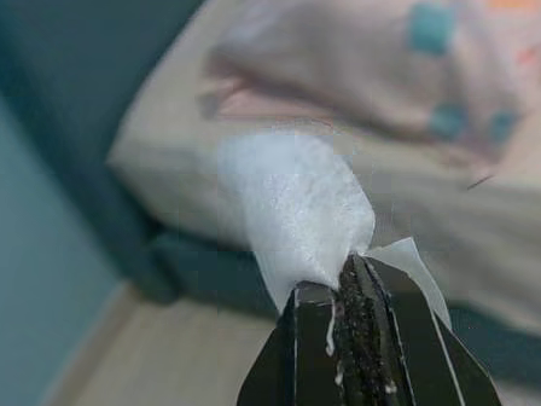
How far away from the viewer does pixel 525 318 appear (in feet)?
1.845

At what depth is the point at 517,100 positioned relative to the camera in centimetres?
44.6

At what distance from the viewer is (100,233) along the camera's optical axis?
0.832 meters

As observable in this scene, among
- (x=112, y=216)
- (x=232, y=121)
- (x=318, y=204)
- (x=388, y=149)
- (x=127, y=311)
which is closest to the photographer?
(x=318, y=204)

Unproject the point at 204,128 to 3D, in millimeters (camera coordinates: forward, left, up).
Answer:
(651, 85, 95)

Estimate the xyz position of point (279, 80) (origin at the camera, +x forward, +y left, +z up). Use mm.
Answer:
(610, -12, 148)

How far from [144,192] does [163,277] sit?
198mm

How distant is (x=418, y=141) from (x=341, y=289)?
476mm

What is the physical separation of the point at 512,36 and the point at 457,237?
207mm

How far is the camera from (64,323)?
824mm

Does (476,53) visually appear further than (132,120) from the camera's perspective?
No

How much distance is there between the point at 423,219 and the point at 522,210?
10.1cm

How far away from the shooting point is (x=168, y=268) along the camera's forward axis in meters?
0.890

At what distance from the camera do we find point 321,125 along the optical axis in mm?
588

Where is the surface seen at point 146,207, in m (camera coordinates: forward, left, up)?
(0.792, 0.195, -0.008)

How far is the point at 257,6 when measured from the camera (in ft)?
1.991

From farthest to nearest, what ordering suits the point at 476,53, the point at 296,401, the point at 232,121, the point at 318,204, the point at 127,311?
the point at 127,311, the point at 232,121, the point at 476,53, the point at 318,204, the point at 296,401

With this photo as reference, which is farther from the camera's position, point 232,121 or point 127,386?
point 127,386

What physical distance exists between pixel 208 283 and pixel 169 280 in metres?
0.080

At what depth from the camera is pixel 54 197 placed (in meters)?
0.782

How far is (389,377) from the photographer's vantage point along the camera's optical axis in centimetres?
6.4

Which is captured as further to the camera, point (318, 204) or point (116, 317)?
point (116, 317)
